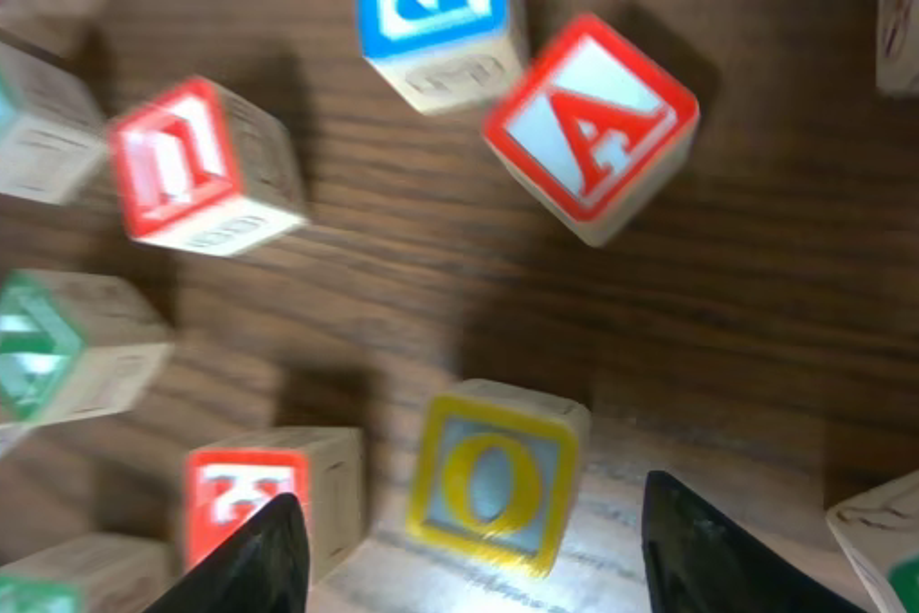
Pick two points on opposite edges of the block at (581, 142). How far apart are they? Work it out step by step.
Physical size ≈ 3.1 cm
Edges: (534, 193), (654, 64)
Size in the image = √((654 - 534)² + (193 - 64)²) = 176 px
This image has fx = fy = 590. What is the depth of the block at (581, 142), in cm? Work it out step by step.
Depth = focal length × physical size / size in the image = 590 × 3.1 / 176 = 10.4 cm
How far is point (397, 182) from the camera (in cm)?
14.9
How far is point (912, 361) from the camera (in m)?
0.116
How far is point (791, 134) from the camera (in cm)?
12.3
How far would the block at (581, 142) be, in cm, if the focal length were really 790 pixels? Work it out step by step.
Depth = focal length × physical size / size in the image = 790 × 3.1 / 176 = 13.9 cm
